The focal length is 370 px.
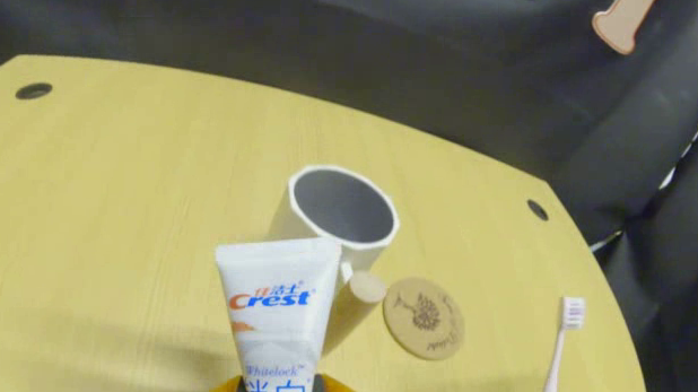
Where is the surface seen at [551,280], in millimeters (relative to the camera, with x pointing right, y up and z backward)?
(320, -134, -482)

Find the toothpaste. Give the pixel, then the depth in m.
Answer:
[275,350], 0.105 m

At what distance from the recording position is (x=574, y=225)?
692 mm

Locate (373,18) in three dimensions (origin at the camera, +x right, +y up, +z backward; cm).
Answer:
(5.1, 31.4, -50.2)

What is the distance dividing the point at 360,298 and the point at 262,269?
0.251ft

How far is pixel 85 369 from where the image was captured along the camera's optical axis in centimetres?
16.2

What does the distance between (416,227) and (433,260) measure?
0.053 meters

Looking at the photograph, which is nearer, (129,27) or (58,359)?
(58,359)

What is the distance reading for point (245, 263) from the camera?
0.110 m

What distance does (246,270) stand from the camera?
4.29 inches

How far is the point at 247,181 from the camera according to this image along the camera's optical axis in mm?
374

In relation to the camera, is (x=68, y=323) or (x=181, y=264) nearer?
(x=68, y=323)

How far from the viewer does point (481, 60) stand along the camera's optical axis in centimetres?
55.4

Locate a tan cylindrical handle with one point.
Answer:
[354,305]

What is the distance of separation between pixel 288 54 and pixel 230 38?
96mm

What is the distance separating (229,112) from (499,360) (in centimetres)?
48.6

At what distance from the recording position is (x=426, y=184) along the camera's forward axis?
52.0cm

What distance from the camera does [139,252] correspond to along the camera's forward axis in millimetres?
253

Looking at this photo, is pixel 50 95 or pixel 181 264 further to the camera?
pixel 50 95

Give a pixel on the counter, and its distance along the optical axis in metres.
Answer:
[10,270], 0.182 metres
